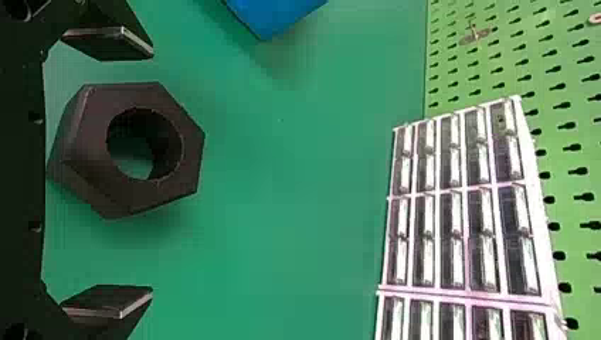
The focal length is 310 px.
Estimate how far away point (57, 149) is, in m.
0.19
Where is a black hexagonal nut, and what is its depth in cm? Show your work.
Position in the image: (136, 109)
Opposite edges: (122, 83), (127, 214)
Span in pixels = √((127 - 122)² + (214 - 83)²) = 131 px
Physical span ≈ 8.6 cm
Distance = focal length × physical span / span in pixels = 310 × 8.6 / 131 = 20.4 cm
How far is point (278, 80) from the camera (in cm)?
39.6
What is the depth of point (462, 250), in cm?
44.6
